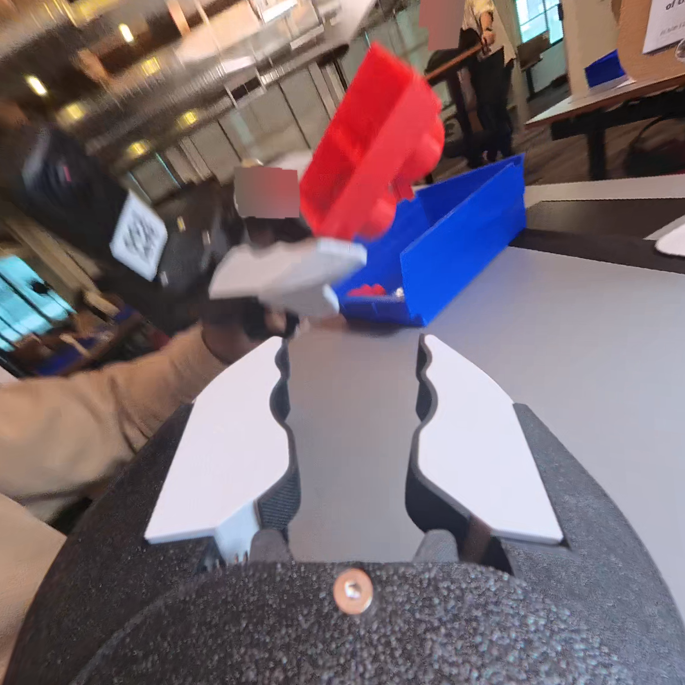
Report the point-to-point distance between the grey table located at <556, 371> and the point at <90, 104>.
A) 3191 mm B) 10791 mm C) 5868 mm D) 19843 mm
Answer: C)
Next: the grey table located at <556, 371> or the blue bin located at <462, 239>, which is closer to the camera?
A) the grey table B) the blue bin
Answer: A)
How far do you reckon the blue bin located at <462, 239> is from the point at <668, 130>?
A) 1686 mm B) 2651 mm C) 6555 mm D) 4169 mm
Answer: B)
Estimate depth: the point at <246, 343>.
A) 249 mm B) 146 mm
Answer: A)
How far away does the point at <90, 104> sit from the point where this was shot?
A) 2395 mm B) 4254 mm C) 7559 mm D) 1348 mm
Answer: B)
